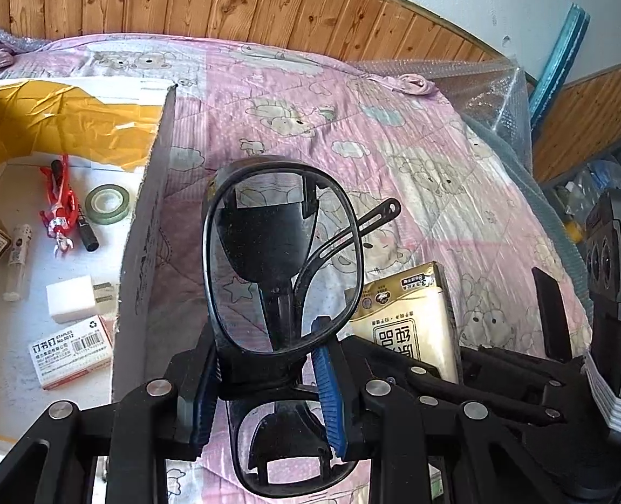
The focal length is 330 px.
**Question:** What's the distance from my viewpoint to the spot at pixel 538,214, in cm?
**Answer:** 65.9 cm

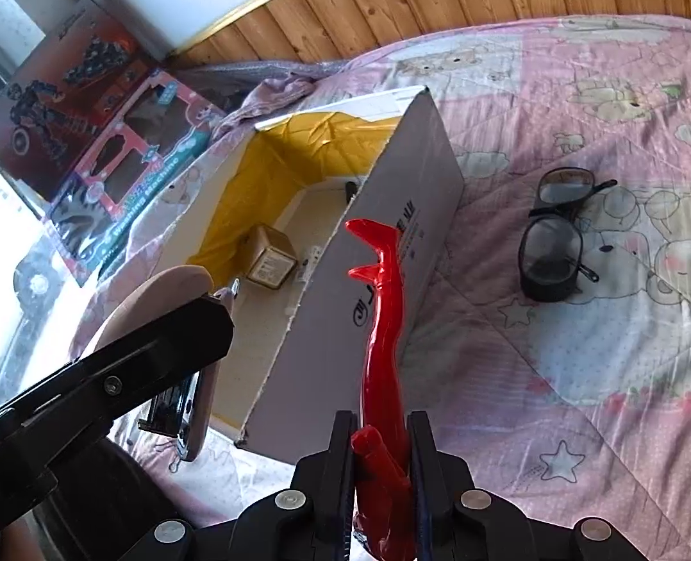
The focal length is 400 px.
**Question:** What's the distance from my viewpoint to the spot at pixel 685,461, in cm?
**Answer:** 15.5 cm

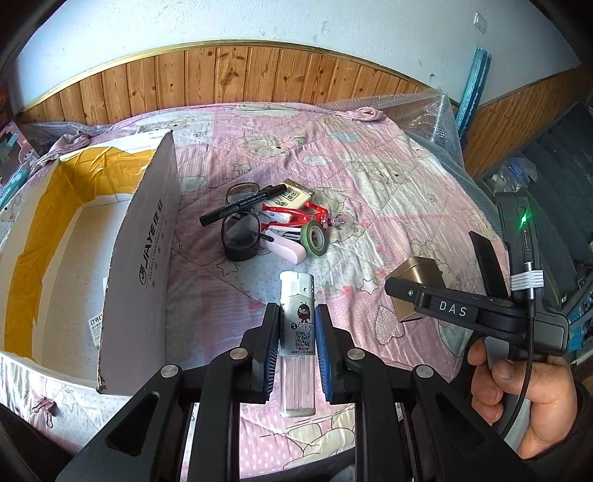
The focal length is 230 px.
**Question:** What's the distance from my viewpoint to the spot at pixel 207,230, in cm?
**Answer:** 30.2 cm

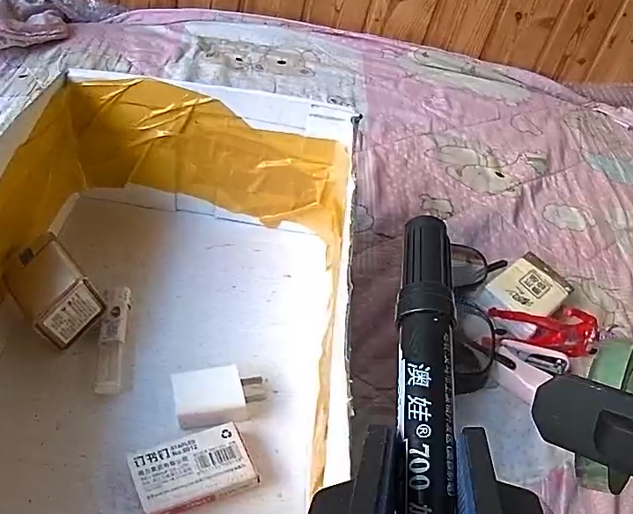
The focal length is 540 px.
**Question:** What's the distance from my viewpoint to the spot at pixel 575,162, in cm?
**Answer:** 64.0 cm

